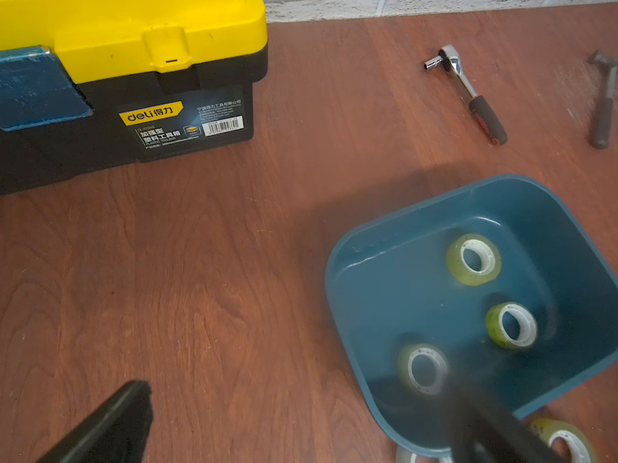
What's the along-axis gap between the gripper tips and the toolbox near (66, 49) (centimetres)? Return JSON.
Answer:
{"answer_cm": 16.3}
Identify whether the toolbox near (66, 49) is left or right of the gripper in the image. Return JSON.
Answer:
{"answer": "left"}
